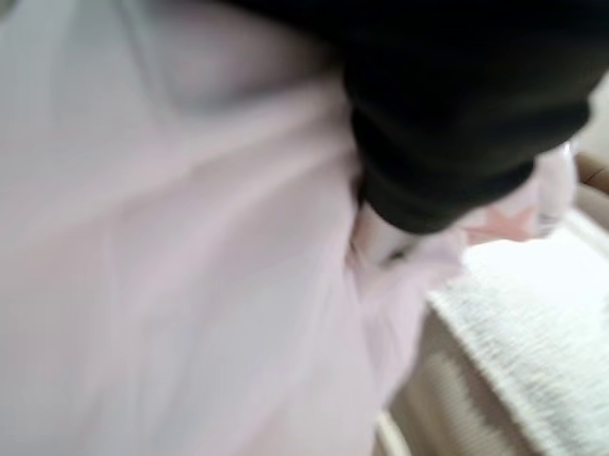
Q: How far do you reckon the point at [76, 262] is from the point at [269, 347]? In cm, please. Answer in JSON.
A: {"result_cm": 5.9}
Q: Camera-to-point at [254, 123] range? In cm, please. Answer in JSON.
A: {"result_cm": 8.5}
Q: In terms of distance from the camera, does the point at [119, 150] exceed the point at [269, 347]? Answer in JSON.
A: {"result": false}
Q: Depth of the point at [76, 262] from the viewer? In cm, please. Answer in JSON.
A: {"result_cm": 7.5}
